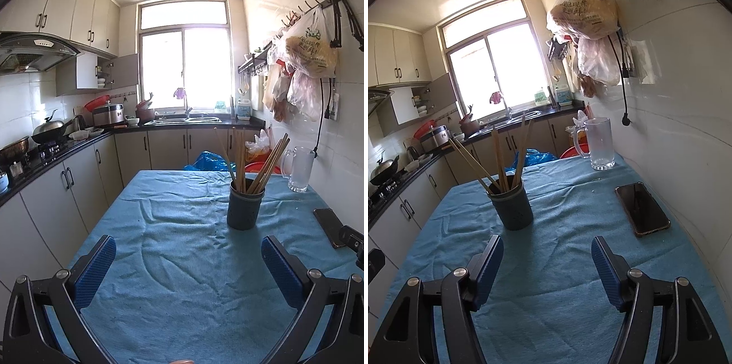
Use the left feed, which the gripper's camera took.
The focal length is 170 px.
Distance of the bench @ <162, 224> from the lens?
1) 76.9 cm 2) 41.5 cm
2
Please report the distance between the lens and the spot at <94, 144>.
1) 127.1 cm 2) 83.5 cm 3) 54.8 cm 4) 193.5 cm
1
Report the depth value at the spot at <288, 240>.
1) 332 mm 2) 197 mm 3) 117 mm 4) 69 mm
1
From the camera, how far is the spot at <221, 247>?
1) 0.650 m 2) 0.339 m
2
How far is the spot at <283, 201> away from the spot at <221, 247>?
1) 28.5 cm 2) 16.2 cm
1
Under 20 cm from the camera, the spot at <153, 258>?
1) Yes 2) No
2
